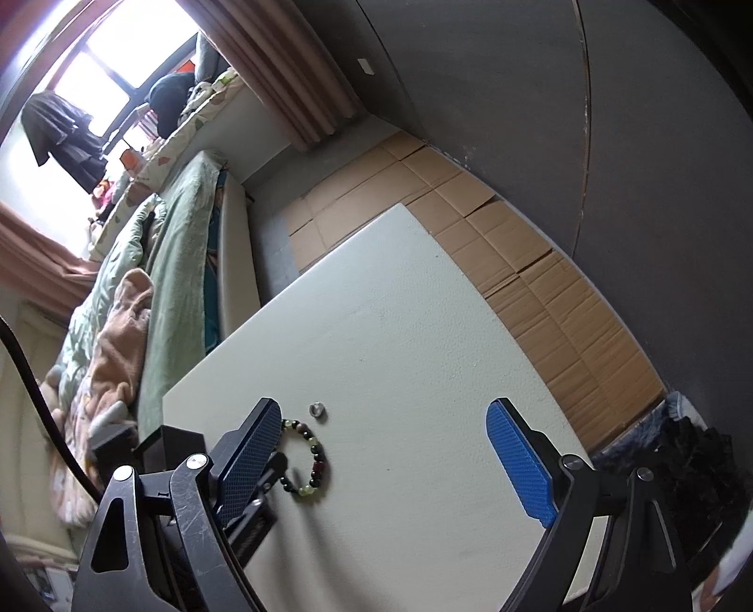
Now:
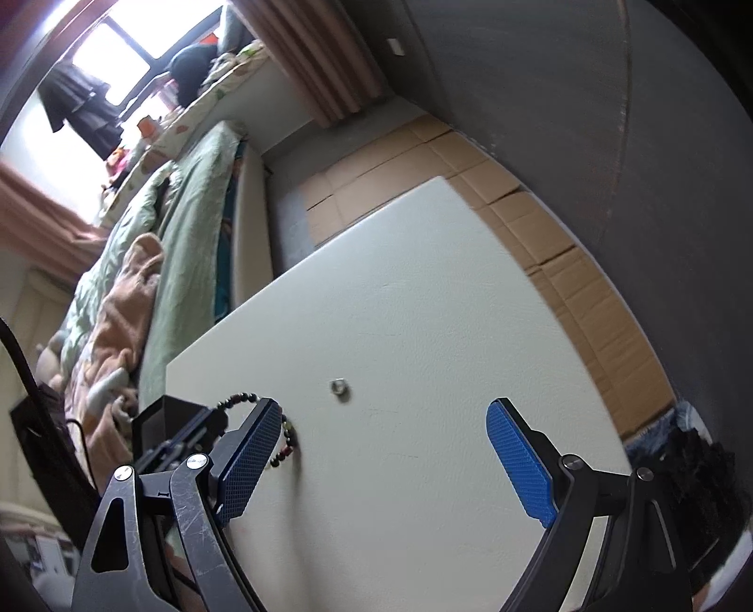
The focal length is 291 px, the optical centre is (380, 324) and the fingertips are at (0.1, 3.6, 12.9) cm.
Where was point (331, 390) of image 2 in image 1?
[311, 413]
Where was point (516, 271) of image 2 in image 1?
[472, 293]
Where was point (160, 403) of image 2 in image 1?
[159, 433]
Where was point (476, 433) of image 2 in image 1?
[453, 443]
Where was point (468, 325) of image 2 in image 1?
[432, 347]
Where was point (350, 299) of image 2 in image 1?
[324, 328]
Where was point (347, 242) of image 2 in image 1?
[322, 270]
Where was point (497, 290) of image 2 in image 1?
[455, 312]
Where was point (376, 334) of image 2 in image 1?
[348, 360]
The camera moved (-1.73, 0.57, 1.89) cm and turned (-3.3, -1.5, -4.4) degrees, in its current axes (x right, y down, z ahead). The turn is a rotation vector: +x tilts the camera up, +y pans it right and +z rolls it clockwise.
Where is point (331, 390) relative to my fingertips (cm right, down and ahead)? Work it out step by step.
In image 1: (311, 413)
Lens distortion: too large to triangulate
Depth ≈ 21.4 cm
Right of the camera ≈ -3.7 cm
Down from the camera ≈ 5.0 cm
From the fingertips = (right, down, depth) − fingertips = (-3.7, 5.0, 21.4) − (0.1, 3.6, 12.9) = (-3.8, 1.4, 8.5) cm
Would closing now pinch that exact spot? no
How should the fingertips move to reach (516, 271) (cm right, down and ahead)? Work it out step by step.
In image 1: (472, 293)
Lens distortion: too large to triangulate
Depth ≈ 18.3 cm
Right of the camera ≈ 9.3 cm
Down from the camera ≈ -3.6 cm
From the fingertips = (right, down, depth) − fingertips = (9.3, -3.6, 18.3) − (0.1, 3.6, 12.9) = (9.2, -7.2, 5.4) cm
Would closing now pinch that exact spot? no
